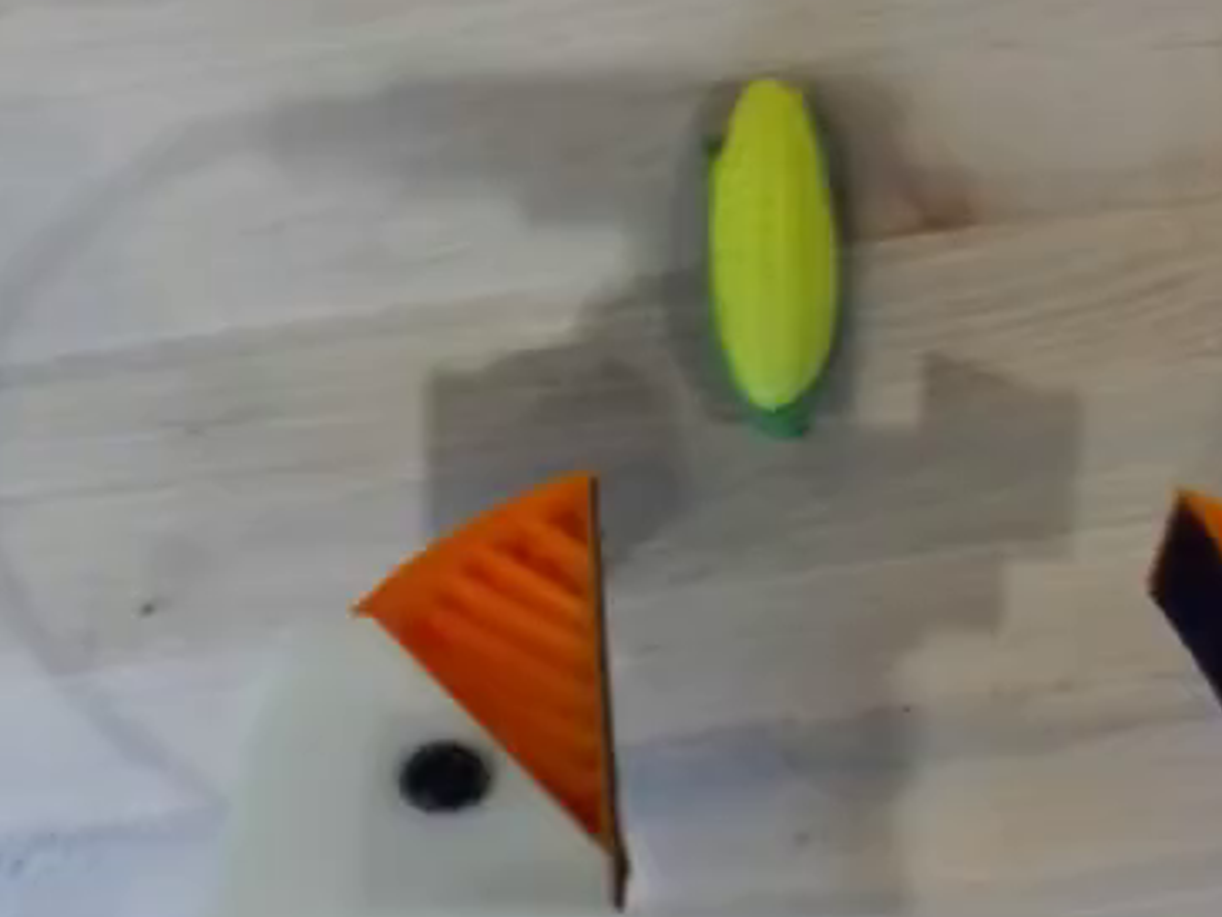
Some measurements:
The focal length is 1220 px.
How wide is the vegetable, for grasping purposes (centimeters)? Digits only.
3.5
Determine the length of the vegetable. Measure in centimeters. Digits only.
9.1
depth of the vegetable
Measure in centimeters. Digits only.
31.4
